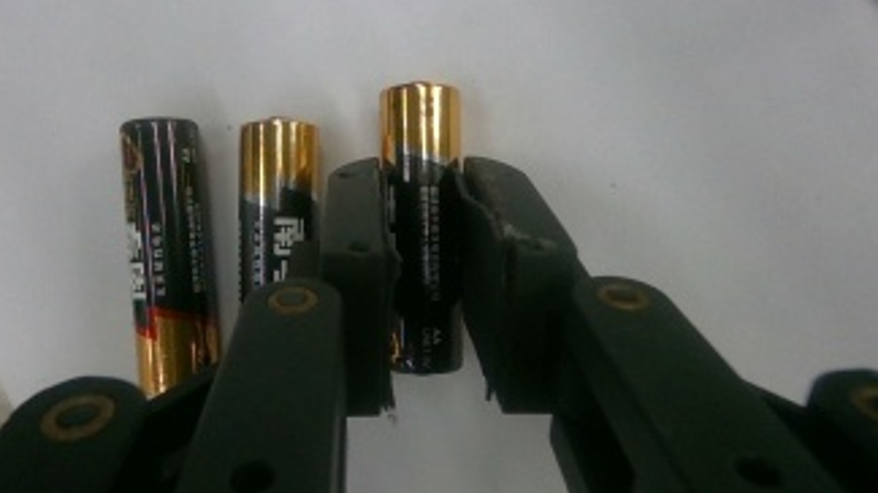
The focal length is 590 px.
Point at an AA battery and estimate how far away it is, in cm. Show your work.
Position in the image: (169, 242)
Opposite edges: (131, 258), (209, 251)
Size in the image = sqrt((209 - 131)^2 + (258 - 251)^2) = 78 px
Real size ≈ 1.4 cm
Depth = focal length * real size / size in the image = 590 * 1.4 / 78 = 10.6 cm
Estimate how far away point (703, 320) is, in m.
0.105
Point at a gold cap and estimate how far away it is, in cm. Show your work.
Position in the image: (415, 104)
Opposite edges: (383, 123), (459, 123)
Size in the image = 459 - 383 = 76 px
Real size ≈ 1.2 cm
Depth = focal length * real size / size in the image = 590 * 1.2 / 76 = 9.3 cm
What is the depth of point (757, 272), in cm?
10.4
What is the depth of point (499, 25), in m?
0.111
